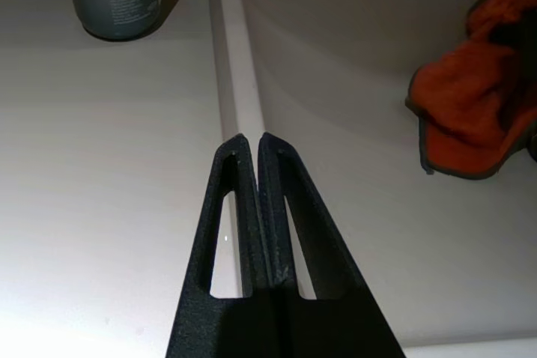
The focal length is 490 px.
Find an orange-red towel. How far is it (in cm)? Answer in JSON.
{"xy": [481, 108], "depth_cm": 42.0}
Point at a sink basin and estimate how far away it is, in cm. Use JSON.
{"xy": [524, 269], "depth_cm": 38.6}
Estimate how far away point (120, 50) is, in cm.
49.6
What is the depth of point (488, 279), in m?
0.38
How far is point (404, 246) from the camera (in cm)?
40.0
